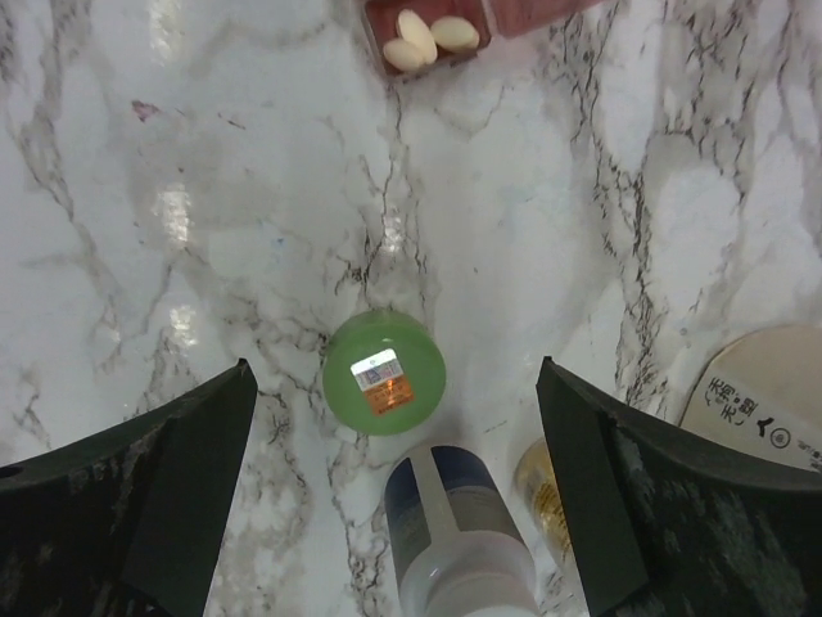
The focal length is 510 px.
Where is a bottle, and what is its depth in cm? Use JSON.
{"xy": [464, 562], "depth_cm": 16.5}
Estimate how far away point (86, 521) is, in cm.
7.4
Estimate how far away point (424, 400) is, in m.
0.20
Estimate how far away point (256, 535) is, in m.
0.23
